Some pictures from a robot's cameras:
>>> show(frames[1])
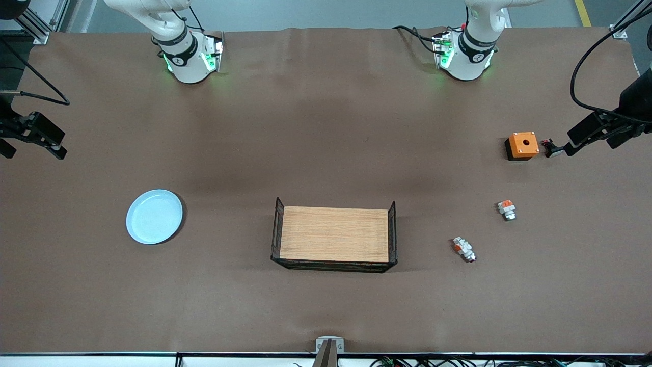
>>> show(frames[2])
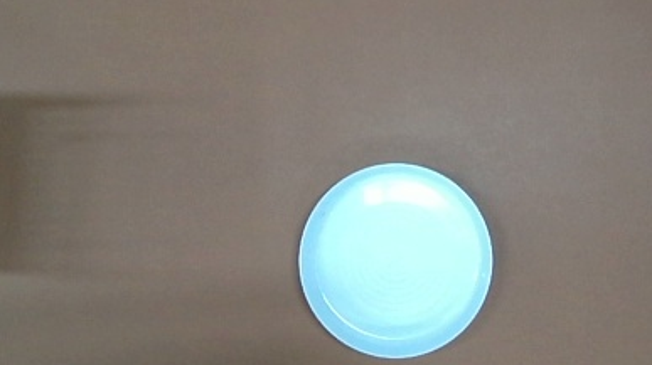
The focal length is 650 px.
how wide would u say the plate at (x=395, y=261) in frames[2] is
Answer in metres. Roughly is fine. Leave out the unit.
0.19

